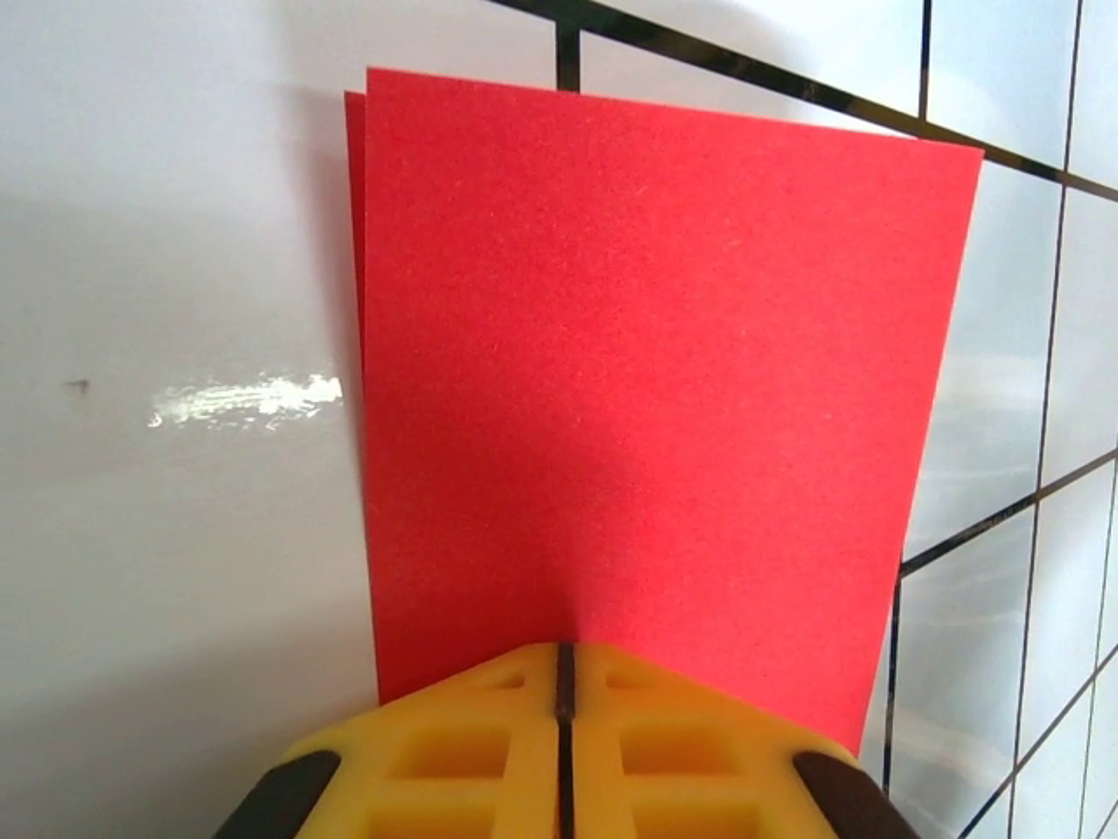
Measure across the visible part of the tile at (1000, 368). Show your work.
True span ≈ 10.1 cm
Endpoints: (968, 524), (1039, 179)
Span in pixels = √((1039 − 968)² + (524 − 179)²) = 352 px
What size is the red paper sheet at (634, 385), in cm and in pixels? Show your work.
True span ≈ 6.5 cm
Endpoints: (603, 640), (668, 109)
Span in pixels = √((668 − 603)² + (640 − 109)²) = 535 px
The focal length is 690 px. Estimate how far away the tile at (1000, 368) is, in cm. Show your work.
Distance = focal length × true span ÷ span in pixels = 690 × 10.1 ÷ 352 = 19.8 cm
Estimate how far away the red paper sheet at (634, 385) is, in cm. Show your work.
Distance = focal length × true span ÷ span in pixels = 690 × 6.5 ÷ 535 = 8.4 cm
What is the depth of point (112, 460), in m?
0.06
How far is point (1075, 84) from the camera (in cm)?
20.6
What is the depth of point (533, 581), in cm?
8.4
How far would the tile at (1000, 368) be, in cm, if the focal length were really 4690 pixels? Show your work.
Distance = focal length × true span ÷ span in pixels = 4690 × 10.1 ÷ 352 = 134.6 cm
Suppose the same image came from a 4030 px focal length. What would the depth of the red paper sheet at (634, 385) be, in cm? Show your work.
Distance = focal length × true span ÷ span in pixels = 4030 × 6.5 ÷ 535 = 49.0 cm
